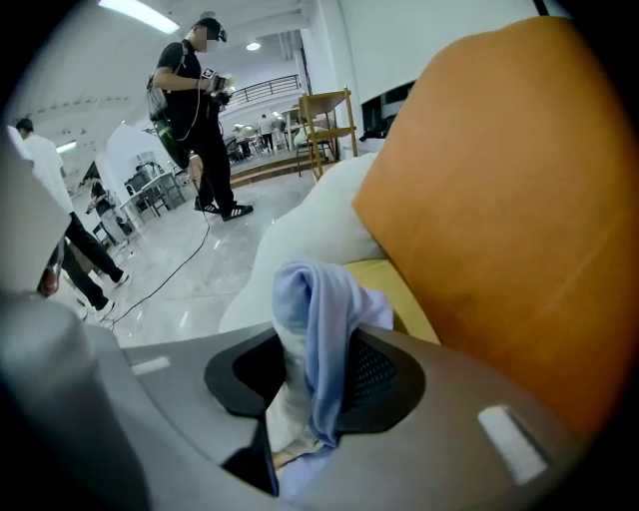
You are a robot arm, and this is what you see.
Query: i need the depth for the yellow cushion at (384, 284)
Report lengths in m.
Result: about 0.229 metres
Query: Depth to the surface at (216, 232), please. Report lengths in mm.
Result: about 1037 millimetres
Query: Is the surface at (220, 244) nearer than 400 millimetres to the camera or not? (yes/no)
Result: no
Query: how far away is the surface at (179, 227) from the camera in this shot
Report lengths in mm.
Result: about 1393 millimetres
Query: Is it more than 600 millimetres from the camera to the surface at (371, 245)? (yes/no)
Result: no
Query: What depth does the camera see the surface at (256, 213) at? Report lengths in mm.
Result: about 1152 millimetres
